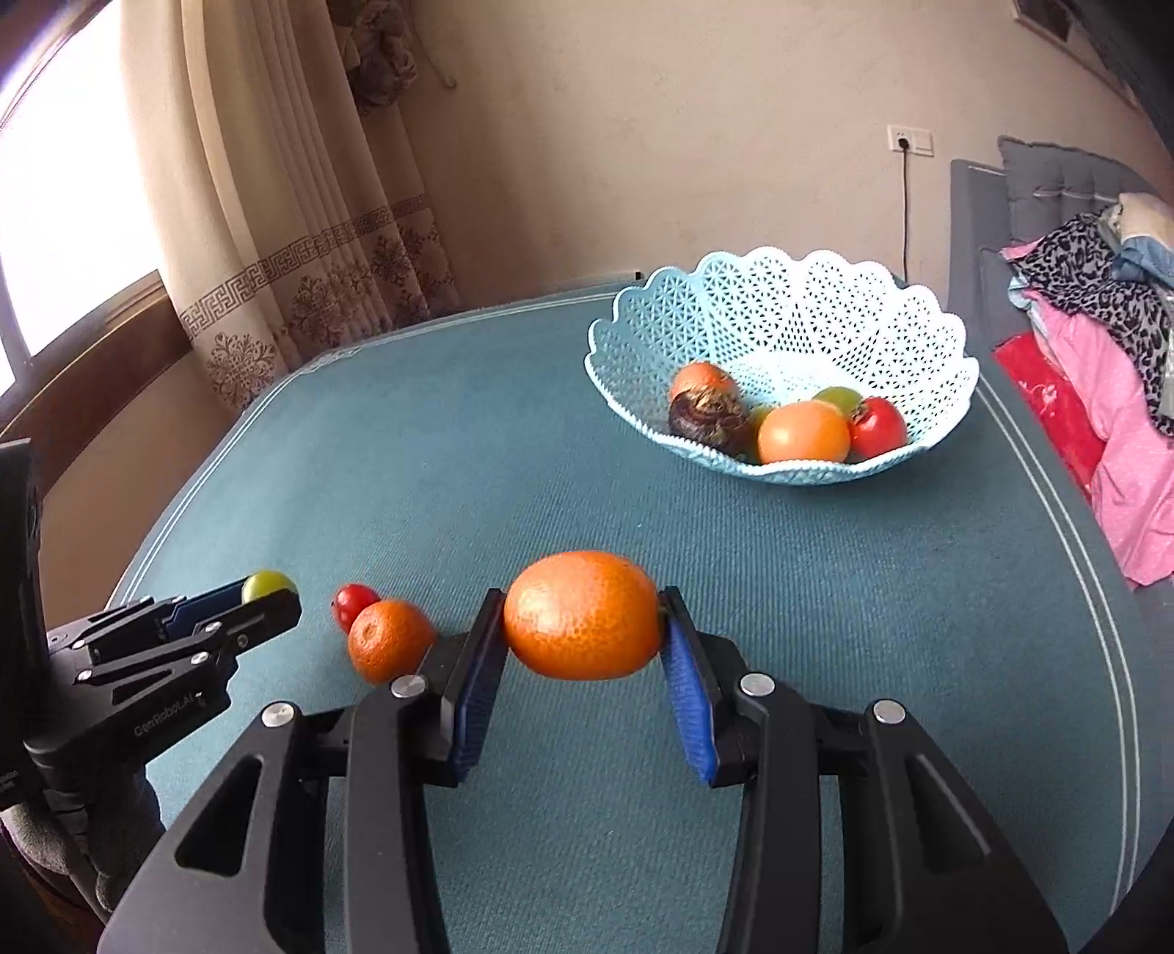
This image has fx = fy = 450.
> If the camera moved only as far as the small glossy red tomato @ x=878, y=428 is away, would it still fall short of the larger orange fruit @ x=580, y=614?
no
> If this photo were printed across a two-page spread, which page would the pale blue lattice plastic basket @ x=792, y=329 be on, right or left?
right
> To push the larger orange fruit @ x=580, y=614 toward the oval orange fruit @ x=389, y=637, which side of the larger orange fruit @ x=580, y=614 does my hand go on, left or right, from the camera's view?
right
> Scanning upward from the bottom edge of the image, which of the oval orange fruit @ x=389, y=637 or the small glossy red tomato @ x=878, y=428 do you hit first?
the oval orange fruit
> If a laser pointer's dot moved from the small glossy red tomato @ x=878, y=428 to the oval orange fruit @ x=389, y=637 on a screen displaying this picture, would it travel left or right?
left
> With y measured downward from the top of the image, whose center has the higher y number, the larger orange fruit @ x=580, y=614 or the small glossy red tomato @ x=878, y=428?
the larger orange fruit
